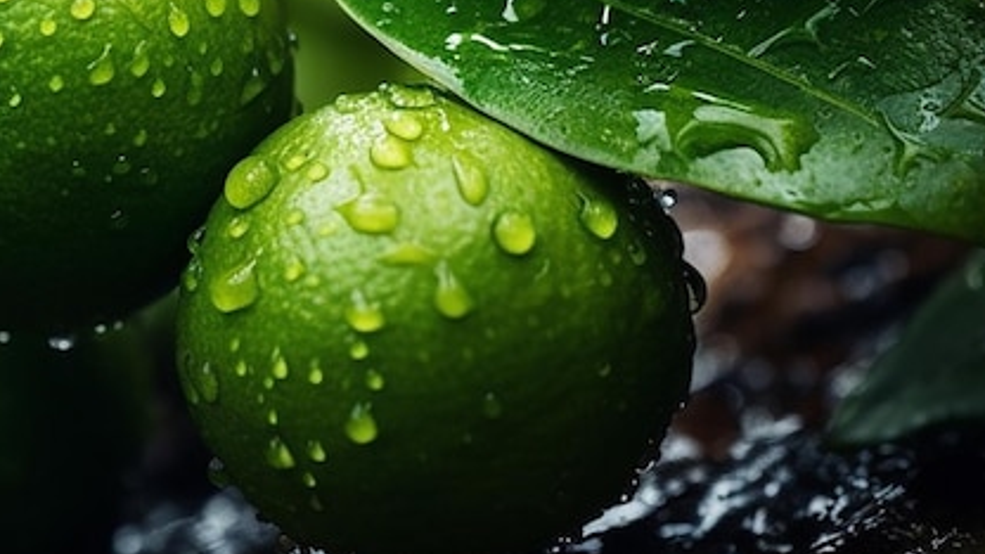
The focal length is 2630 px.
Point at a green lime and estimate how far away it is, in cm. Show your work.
Pixel: (429, 335)
Endpoints: (183, 292), (685, 372)
Apparent span = √((685 - 183)² + (372 - 292)²) = 508 px
Physical span ≈ 4.8 cm
Distance from the camera = focal length · physical span / apparent span = 2630 · 4.8 / 508 = 24.9 cm
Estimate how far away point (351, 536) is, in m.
0.251
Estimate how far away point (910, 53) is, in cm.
24.6
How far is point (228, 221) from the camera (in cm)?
25.7
